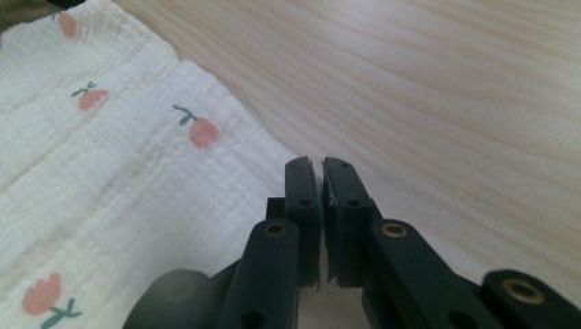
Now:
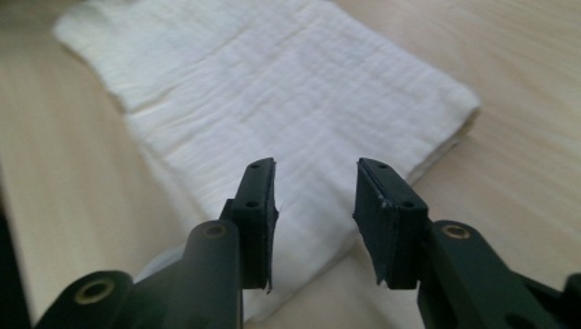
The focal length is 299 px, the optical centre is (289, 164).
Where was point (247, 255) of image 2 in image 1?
on the gripper
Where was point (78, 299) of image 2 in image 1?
on the gripper
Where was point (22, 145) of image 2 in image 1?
out of view
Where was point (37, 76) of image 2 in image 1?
out of view
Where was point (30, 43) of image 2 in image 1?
out of view
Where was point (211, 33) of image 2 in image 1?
out of view
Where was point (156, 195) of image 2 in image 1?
out of view
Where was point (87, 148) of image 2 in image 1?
out of view
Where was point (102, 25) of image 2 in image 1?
out of view
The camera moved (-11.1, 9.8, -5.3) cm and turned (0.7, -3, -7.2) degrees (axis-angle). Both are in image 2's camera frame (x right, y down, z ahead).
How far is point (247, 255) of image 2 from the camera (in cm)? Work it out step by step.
Same point in image 1: it moves with the camera, so can't triangulate
Estimated depth ≈ 7.3 cm
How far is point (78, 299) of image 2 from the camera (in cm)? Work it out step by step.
Same point in image 1: it moves with the camera, so can't triangulate
Estimated depth ≈ 5.2 cm
